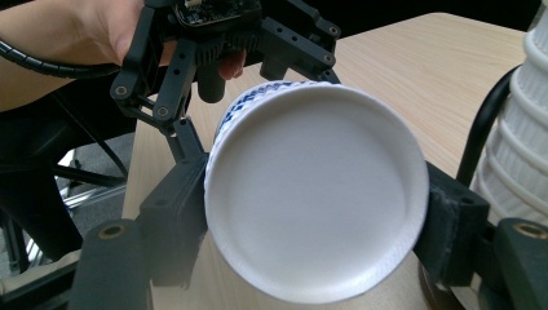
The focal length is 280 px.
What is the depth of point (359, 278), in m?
0.08
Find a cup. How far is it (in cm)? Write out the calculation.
Position in the image: (316, 199)
Edge pixels: (206, 192), (428, 192)
Apparent size = 428 − 206 = 222 px
Actual size ≈ 6.1 cm
Depth = focal length × actual size / apparent size = 280 × 6.1 / 222 = 7.7 cm
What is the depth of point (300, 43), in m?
0.16
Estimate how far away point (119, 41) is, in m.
0.15
